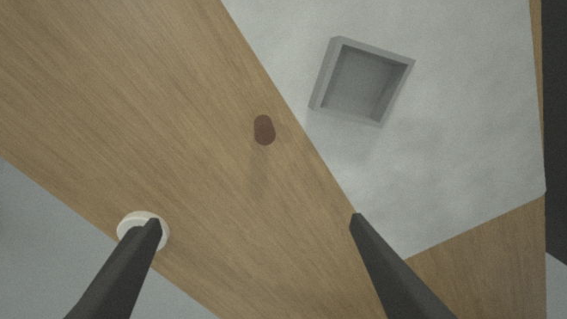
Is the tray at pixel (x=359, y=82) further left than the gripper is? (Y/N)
N.
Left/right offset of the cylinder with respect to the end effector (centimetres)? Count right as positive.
1.2
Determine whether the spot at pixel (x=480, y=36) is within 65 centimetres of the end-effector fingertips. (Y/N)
Y.
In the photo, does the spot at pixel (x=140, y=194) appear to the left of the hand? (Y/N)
Y.
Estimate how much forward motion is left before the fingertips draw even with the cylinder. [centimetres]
18.7
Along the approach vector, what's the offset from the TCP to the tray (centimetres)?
24.9
